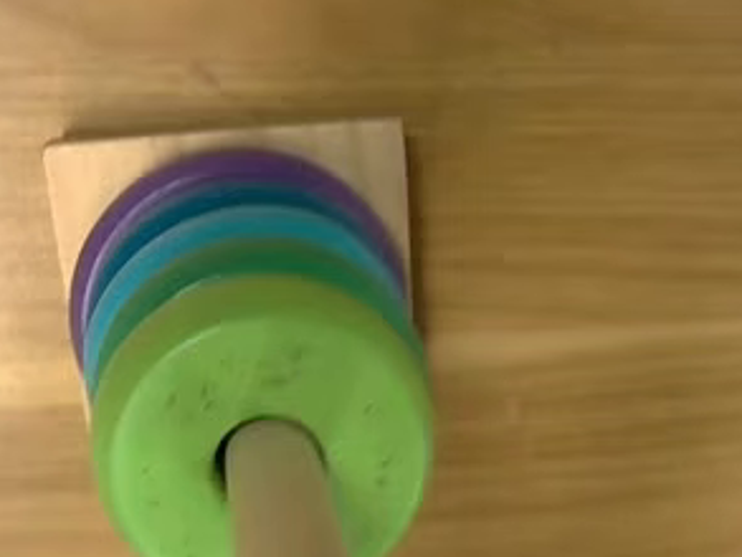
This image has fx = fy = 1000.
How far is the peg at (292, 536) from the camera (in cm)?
12.3
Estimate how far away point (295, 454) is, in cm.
14.0
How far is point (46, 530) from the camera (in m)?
0.276
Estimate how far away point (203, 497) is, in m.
0.149
